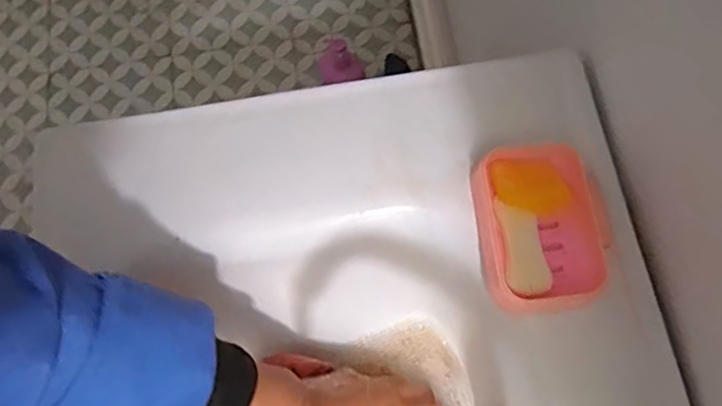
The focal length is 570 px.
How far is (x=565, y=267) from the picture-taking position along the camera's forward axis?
432 millimetres

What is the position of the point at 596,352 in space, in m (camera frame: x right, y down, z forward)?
(0.189, 0.120, 0.460)

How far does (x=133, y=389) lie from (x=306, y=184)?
215 millimetres

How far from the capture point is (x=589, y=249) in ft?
1.41

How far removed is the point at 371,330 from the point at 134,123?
0.27 meters

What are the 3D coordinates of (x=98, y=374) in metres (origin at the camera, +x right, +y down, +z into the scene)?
(-0.136, 0.089, 0.297)

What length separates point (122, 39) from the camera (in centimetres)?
137.8

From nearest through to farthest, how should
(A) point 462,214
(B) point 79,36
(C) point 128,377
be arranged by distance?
1. (C) point 128,377
2. (A) point 462,214
3. (B) point 79,36

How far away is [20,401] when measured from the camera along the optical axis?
0.911 feet

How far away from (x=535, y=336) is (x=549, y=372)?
30mm

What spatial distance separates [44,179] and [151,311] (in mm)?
201

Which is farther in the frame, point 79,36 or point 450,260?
point 79,36

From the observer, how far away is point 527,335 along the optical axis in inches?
18.72

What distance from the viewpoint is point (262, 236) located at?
0.47 m

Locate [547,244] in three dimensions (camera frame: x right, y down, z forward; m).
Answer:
(0.143, 0.032, 0.440)

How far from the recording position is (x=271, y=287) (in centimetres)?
48.9

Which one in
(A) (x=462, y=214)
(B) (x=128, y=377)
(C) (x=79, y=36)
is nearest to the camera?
(B) (x=128, y=377)

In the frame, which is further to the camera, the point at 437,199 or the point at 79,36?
the point at 79,36

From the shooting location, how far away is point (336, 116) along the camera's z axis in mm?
481

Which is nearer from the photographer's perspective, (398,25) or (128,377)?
(128,377)

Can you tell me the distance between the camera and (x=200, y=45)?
1382 mm

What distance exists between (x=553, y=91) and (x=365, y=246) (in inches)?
8.00

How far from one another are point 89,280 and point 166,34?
1.18 metres
